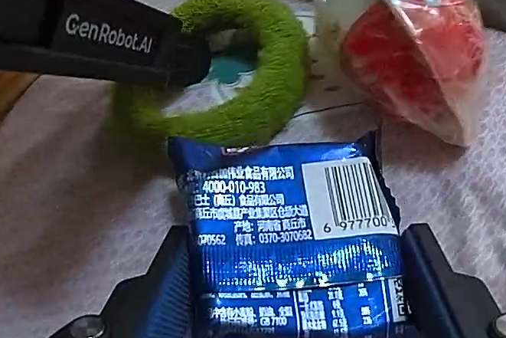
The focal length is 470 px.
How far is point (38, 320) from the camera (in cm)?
12.2
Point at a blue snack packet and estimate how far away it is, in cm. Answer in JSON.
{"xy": [295, 230], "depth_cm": 10.9}
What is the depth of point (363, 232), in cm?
11.0
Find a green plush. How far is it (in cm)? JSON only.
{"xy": [257, 113], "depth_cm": 15.4}
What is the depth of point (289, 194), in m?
0.12
